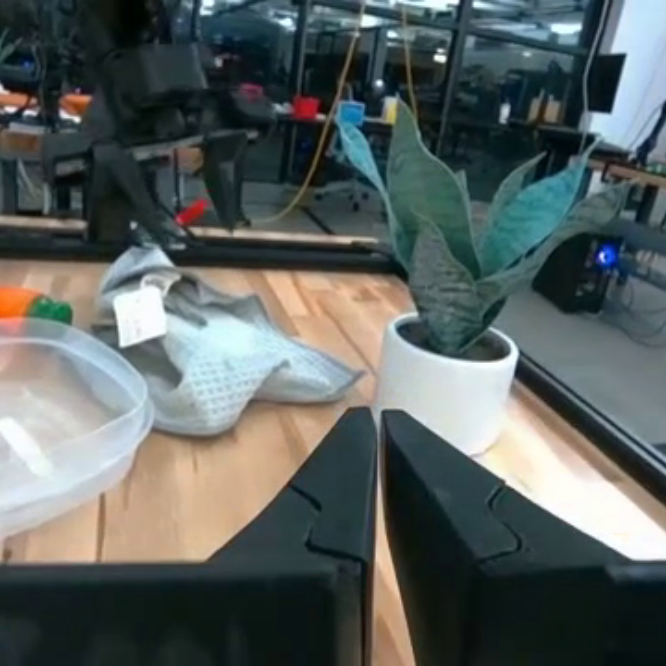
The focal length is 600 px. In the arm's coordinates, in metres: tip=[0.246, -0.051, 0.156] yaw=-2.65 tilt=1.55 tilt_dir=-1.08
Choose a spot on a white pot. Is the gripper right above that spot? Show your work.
White pot: at (450, 389)
Spot straight below the gripper: below the picture
Error right in the picture ~ 0.087 m
Error up in the picture ~ 0.275 m
Picture right, in the arm's axes = (cos(yaw), sin(yaw)) = (cos(-2.65), sin(-2.65)) = (-0.882, -0.472)
Picture up, in the arm's axes = (-sin(yaw), cos(yaw)) = (0.472, -0.882)
Move = error right * picture right + error up * picture up = 0.087 * (-0.882, -0.472) + 0.275 * (0.472, -0.882) = (0.053, -0.284) m
Target = tip + move = (0.246, -0.051) + (0.053, -0.284) = (0.299, -0.335) m
Length of the move = sqrt(0.053**2 + (-0.284)**2) = 0.289 m
Lined up (within 0.02 m)? 0.289 >= 0.02, so no
